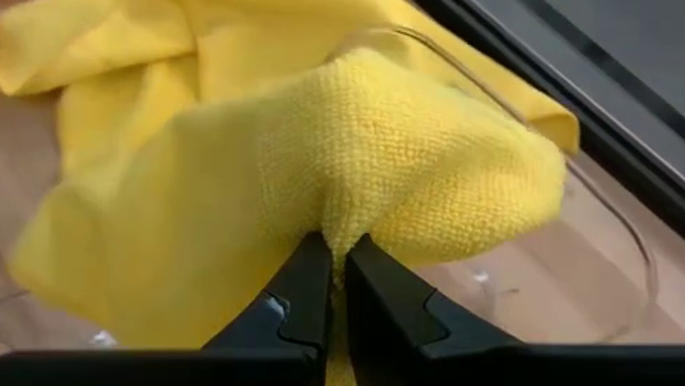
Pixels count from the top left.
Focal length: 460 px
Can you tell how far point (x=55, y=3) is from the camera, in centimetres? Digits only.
29.8
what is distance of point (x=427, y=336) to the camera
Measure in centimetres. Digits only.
6.3
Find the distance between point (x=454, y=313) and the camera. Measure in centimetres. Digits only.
7.0
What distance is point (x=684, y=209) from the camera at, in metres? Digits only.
0.326
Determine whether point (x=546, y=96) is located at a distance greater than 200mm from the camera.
yep
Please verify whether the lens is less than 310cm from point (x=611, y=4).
yep
